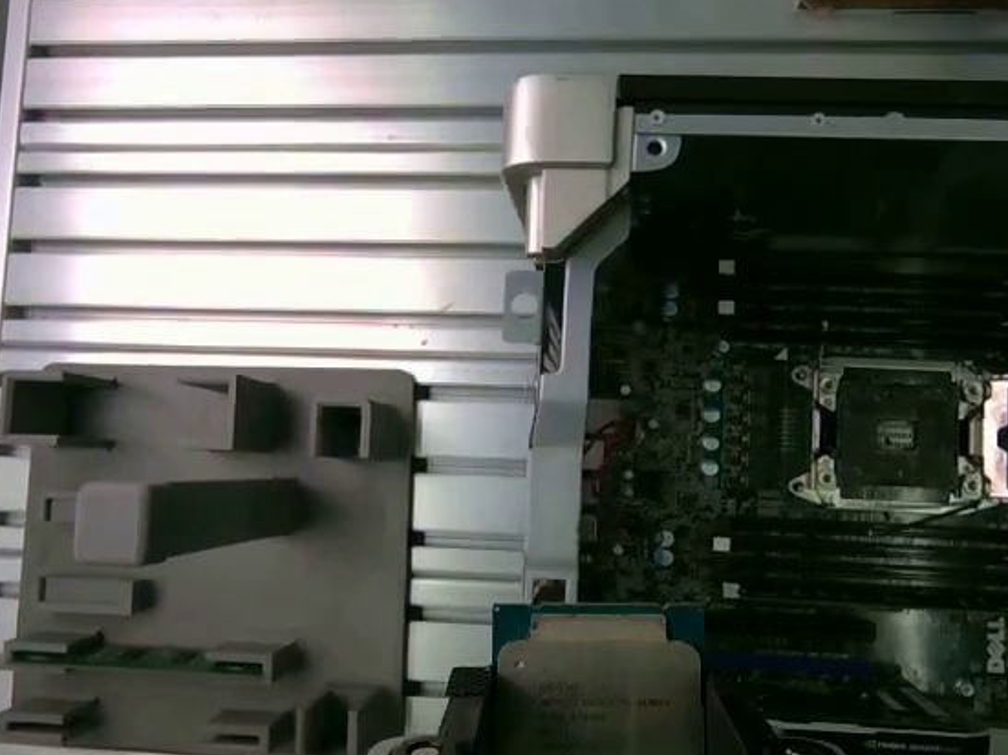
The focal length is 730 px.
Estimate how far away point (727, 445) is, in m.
0.36
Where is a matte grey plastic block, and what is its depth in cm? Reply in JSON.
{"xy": [128, 523], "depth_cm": 25.4}
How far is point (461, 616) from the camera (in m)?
0.39
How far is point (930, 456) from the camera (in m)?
0.35
